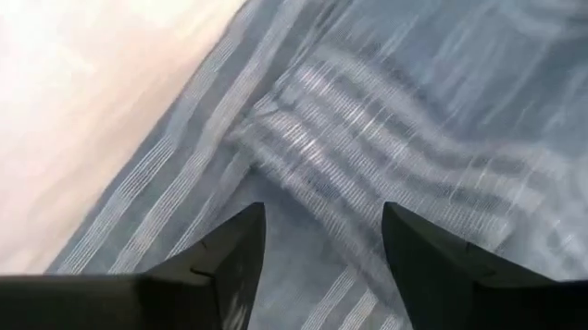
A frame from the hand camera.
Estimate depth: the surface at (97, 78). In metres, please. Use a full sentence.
From the lens, the surface at (97, 78) is about 0.118 metres away.
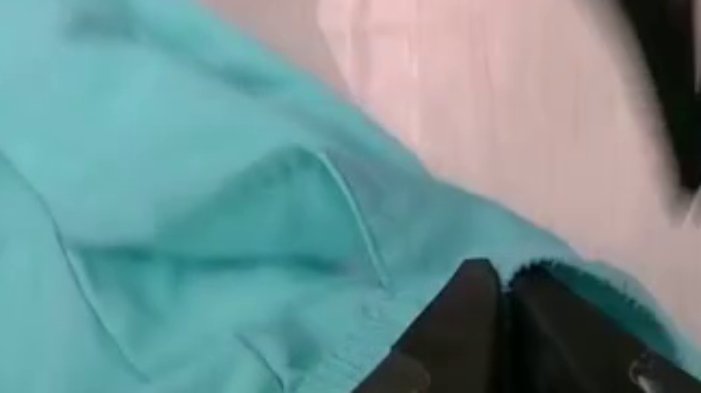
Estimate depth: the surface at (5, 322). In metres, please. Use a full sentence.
From the lens, the surface at (5, 322) is about 0.241 metres away.
